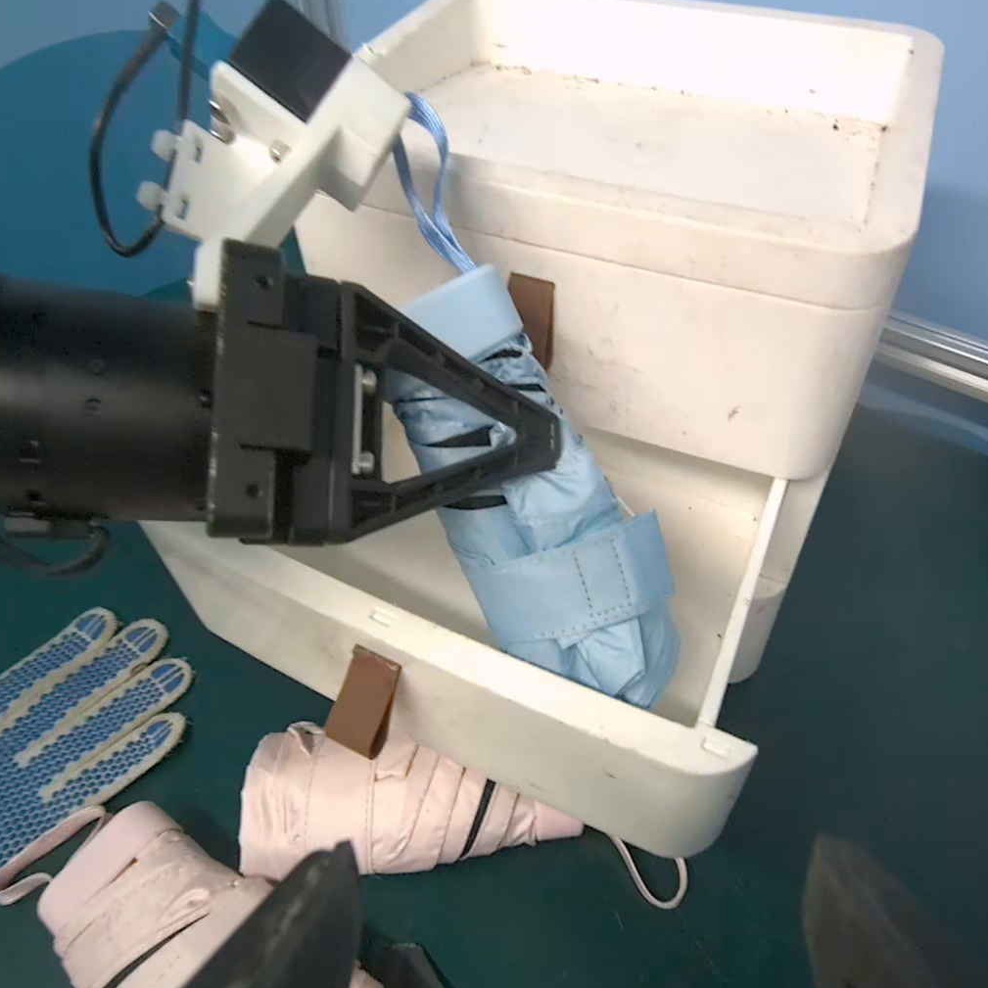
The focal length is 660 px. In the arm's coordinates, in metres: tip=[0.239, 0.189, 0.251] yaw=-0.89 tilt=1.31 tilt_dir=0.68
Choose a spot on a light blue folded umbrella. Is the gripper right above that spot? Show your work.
Light blue folded umbrella: at (569, 565)
Going straight down, the gripper lands: below the image
Gap right in the image ≈ 0.001 m
Gap up in the image ≈ 0.150 m
Image right, in the arm's axes = (cos(yaw), sin(yaw)) = (cos(-0.89), sin(-0.89)) = (0.629, -0.777)
Image up, in the arm's axes = (-sin(yaw), cos(yaw)) = (0.777, 0.629)
Move = gap right × image right + gap up × image up = 0.001 × (0.629, -0.777) + 0.150 × (0.777, 0.629) = (0.117, 0.094) m
Target = tip + move = (0.239, 0.189) + (0.117, 0.094) = (0.356, 0.283) m
Distance to move = √(0.117² + 0.094²) = 0.150 m
Lined up (within 0.02 m)? 0.150 ≥ 0.02, so no
